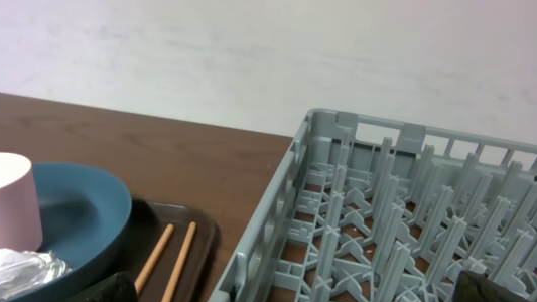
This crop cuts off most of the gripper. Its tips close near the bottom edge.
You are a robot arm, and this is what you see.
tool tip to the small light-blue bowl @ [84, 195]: 35.3 cm.
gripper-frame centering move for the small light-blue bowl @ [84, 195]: 23.0 cm to the left, then 9.6 cm down.
